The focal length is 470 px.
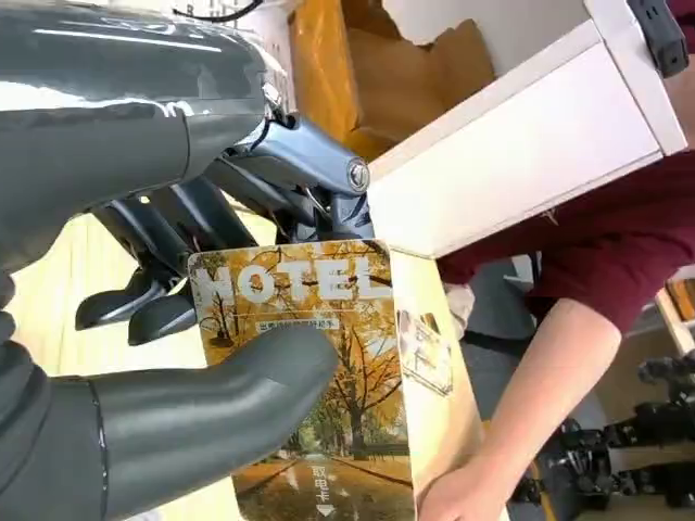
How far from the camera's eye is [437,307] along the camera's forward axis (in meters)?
0.458

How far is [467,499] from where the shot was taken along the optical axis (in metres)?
0.331

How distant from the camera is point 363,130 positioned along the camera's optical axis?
35.8 cm

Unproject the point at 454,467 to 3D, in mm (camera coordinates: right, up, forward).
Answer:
(88, -170, 383)

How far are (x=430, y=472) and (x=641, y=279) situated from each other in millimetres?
247

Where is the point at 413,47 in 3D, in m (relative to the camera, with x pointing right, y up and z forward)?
(0.065, 0.214, 0.467)

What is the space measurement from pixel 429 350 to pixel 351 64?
0.837ft

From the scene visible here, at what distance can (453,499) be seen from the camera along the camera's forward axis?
33.2cm

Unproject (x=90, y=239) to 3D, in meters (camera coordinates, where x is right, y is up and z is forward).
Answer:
(-0.125, 0.010, 0.222)

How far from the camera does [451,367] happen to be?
43.7 centimetres

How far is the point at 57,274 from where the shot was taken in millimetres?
204

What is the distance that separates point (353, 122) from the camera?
1.170ft

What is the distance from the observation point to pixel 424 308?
1.444ft

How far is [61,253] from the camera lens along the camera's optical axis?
0.209 m
